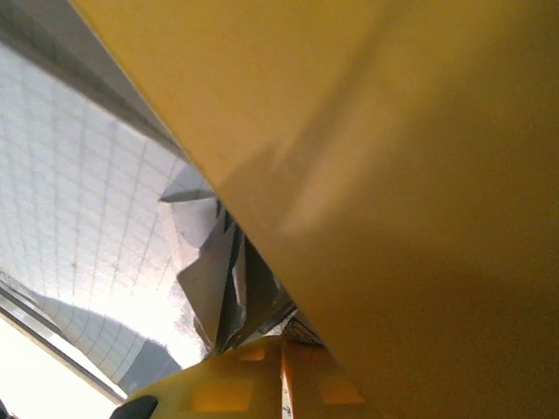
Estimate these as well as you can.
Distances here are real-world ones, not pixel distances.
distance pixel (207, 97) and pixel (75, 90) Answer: 1.3 in
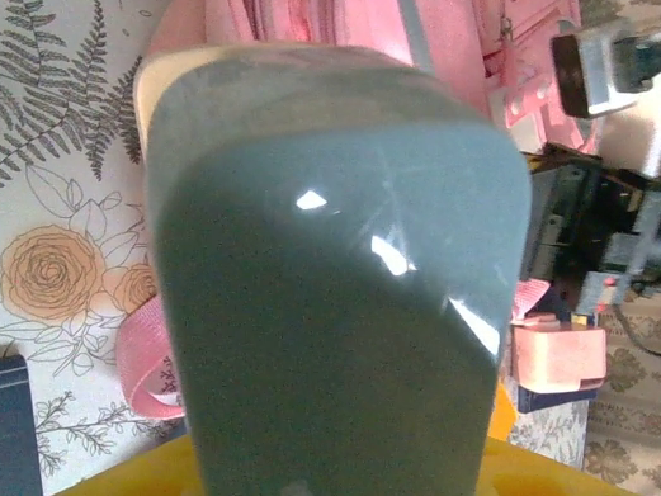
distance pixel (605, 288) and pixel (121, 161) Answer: 9.1 in
